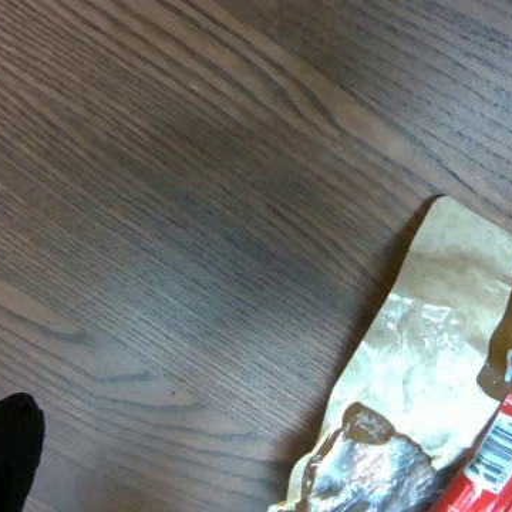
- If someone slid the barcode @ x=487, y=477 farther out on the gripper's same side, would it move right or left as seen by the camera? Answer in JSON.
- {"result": "right"}
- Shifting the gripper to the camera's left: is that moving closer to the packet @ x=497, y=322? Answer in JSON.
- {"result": "no"}
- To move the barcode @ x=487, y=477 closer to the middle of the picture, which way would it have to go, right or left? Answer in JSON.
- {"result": "left"}
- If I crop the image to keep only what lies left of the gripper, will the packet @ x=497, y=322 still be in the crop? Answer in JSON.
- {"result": "no"}
